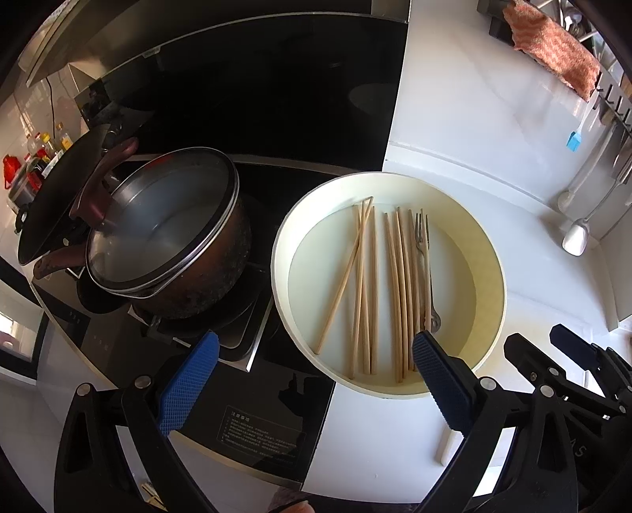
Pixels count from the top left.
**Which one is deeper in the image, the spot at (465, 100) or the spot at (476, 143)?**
the spot at (476, 143)

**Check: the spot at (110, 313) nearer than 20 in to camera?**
yes

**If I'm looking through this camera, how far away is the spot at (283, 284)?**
10.7 in

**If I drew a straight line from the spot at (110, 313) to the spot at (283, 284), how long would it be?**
13.0 in

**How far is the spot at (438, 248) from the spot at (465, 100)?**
11.0 in

